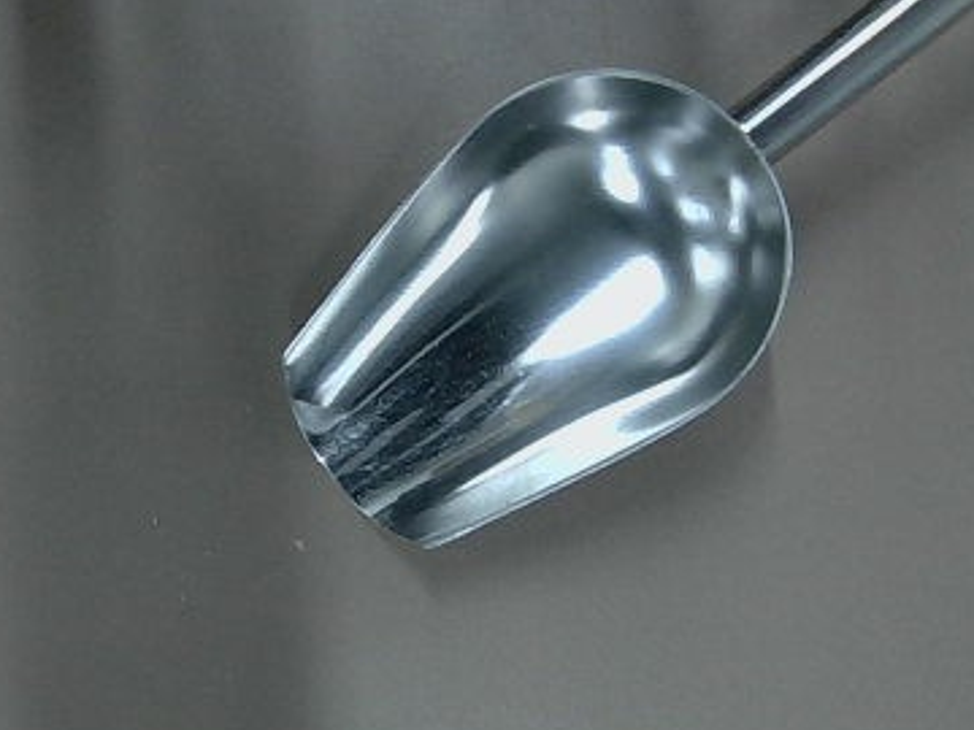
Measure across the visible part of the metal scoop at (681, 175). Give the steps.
Physical size ≈ 7.7 cm
Edge pixels: (579, 73), (789, 283)
Size in the image = √((789 − 579)² + (283 − 73)²) = 297 px
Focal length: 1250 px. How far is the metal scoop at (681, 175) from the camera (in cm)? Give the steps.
Distance = focal length × physical size / size in the image = 1250 × 7.7 / 297 = 32.4 cm
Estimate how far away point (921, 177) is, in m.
0.360
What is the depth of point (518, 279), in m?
0.351
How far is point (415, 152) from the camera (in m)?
0.371
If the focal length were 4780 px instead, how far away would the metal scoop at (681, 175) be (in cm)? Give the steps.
Distance = focal length × physical size / size in the image = 4780 × 7.7 / 297 = 123.9 cm
